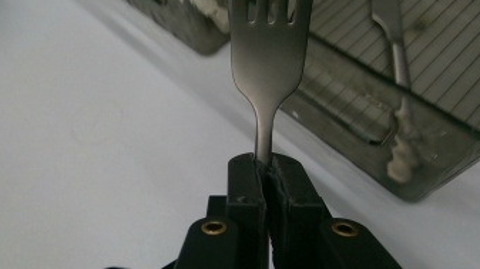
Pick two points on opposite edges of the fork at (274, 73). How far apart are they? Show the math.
Physical size ≈ 2.3 cm
Edges: (233, 70), (301, 76)
Size in the image = √((301 - 233)² + (76 - 70)²) = 68 px
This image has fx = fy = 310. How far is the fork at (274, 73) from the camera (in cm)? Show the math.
Depth = focal length × physical size / size in the image = 310 × 2.3 / 68 = 10.5 cm
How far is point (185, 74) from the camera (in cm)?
23.7
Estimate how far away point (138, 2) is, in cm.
25.6
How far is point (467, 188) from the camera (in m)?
0.177
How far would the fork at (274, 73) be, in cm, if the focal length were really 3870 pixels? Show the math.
Depth = focal length × physical size / size in the image = 3870 × 2.3 / 68 = 130.9 cm
